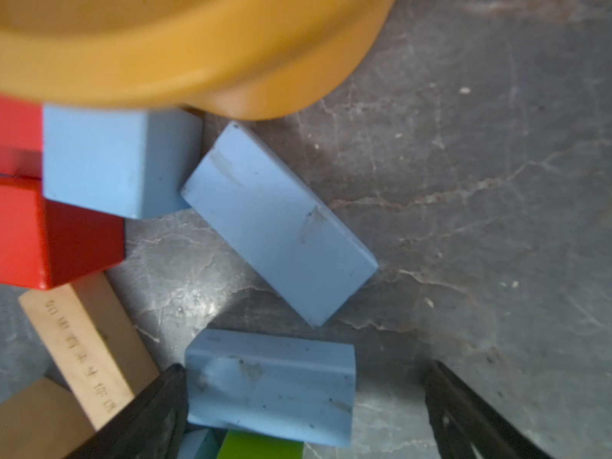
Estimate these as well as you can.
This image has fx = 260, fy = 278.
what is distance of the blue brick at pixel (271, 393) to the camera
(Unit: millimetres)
It's 89 millimetres away.

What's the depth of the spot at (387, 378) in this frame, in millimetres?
Maybe 99 millimetres.

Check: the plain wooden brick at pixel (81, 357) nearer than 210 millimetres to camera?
yes

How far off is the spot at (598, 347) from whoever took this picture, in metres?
It's 0.088 metres away.

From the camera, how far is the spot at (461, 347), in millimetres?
Roughly 94 millimetres.

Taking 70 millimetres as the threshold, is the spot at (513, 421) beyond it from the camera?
yes

